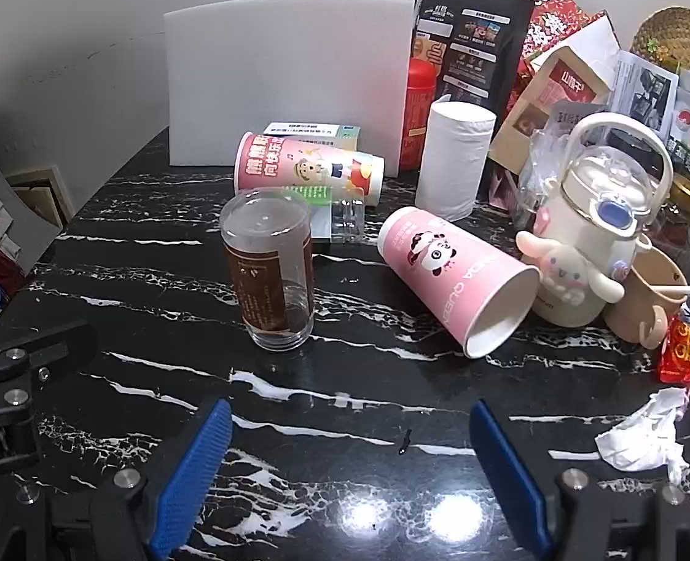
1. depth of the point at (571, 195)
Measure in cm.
26.3 cm
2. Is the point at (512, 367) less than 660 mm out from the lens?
yes
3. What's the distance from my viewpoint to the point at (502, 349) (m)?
0.310 m
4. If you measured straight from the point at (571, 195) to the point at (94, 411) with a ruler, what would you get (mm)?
431 mm
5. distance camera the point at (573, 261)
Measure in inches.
10.2 in
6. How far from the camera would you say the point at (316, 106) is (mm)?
457 mm
